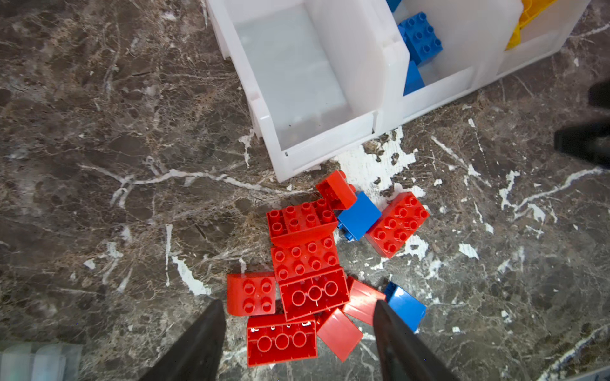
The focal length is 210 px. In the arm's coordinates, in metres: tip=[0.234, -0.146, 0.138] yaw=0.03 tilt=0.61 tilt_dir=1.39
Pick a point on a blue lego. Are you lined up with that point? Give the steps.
Blue lego: pixel (356, 218)
Going straight down, the gripper lands at: (282, 262)
Gap right in the picture ≈ 0.076 m
Gap up in the picture ≈ 0.037 m
Picture right, in the arm's axes = (cos(yaw), sin(yaw)) = (cos(0.03), sin(0.03)) = (1.000, 0.030)
Picture up, in the arm's axes = (-sin(yaw), cos(yaw)) = (-0.030, 1.000)
Move = gap right · picture right + gap up · picture up = 0.076 · (1.000, 0.030) + 0.037 · (-0.030, 1.000) = (0.075, 0.039) m
Target = tip + move = (0.234, -0.146) + (0.075, 0.039) = (0.309, -0.107) m
Distance to move = √(0.075² + 0.039²) = 0.085 m
Lined up (within 0.02 m)? 0.085 ≥ 0.02, so no
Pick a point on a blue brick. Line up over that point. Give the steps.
Blue brick: pixel (424, 45)
Going straight down, the gripper lands at: (282, 262)
Gap right in the picture ≈ 0.154 m
Gap up in the picture ≈ 0.213 m
Picture right, in the arm's axes = (cos(yaw), sin(yaw)) = (cos(0.03), sin(0.03)) = (1.000, 0.030)
Picture up, in the arm's axes = (-sin(yaw), cos(yaw)) = (-0.030, 1.000)
Move = gap right · picture right + gap up · picture up = 0.154 · (1.000, 0.030) + 0.213 · (-0.030, 1.000) = (0.148, 0.218) m
Target = tip + move = (0.234, -0.146) + (0.148, 0.218) = (0.382, 0.072) m
Distance to move = √(0.148² + 0.218²) = 0.263 m
Already lined up (within 0.02 m)? 0.263 ≥ 0.02, so no
